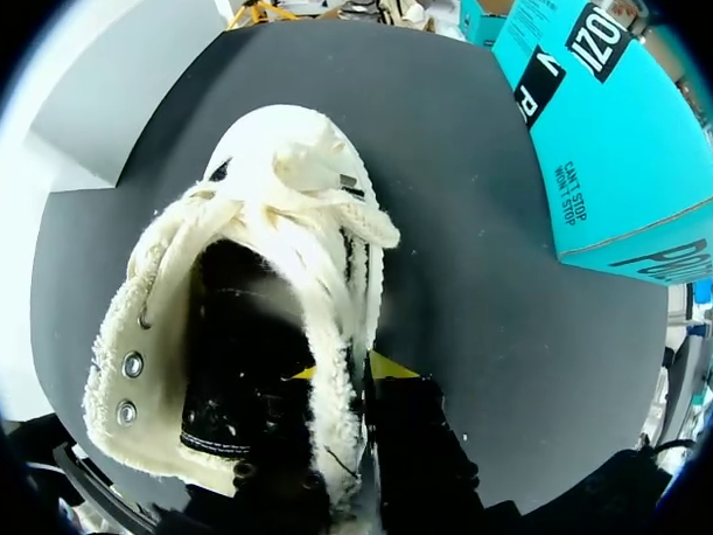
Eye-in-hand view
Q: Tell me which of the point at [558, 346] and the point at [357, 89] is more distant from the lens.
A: The point at [357, 89]
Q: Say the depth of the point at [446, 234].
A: 5.7 inches
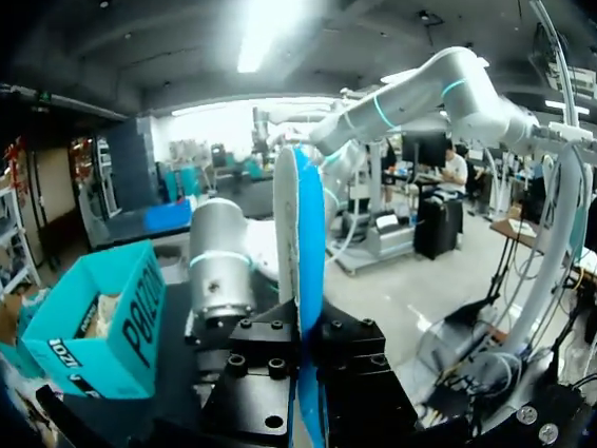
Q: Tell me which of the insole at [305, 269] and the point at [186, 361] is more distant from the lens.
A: The point at [186, 361]
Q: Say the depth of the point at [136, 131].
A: 46.9 inches
